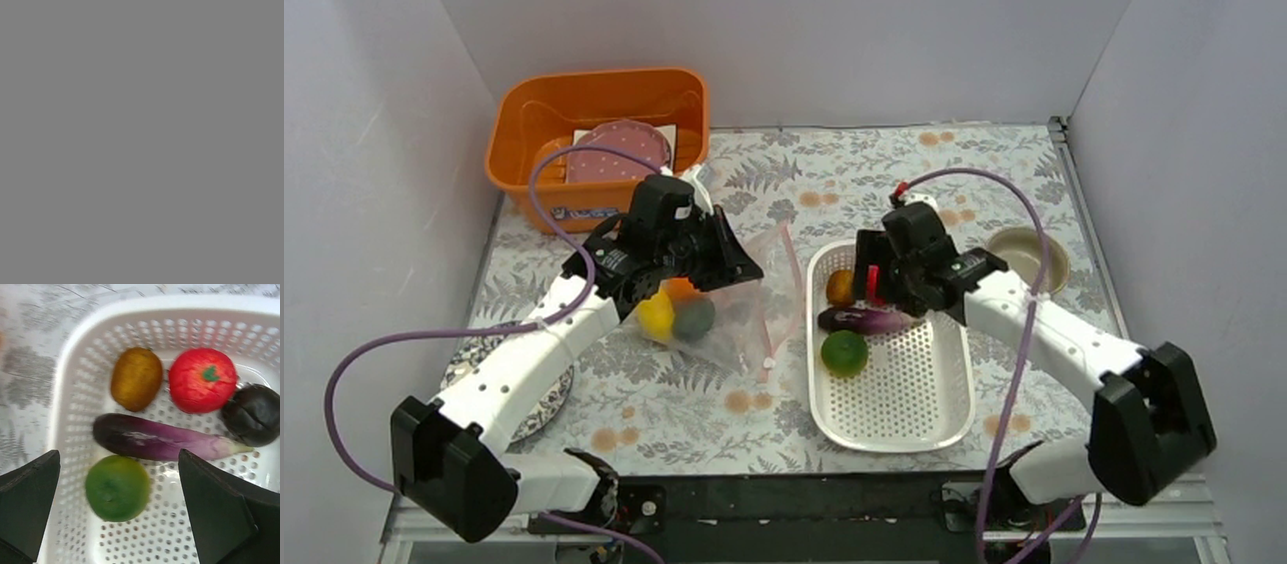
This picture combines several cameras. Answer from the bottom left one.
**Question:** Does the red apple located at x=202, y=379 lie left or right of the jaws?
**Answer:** right

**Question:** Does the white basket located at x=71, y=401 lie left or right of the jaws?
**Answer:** left

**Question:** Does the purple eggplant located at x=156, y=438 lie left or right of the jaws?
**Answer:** right

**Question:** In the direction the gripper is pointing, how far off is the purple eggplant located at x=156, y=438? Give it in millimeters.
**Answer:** 60 mm

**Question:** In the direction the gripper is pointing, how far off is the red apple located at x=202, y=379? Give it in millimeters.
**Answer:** 74 mm

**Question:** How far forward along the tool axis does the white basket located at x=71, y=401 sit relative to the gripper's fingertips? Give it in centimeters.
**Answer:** 8.6 cm

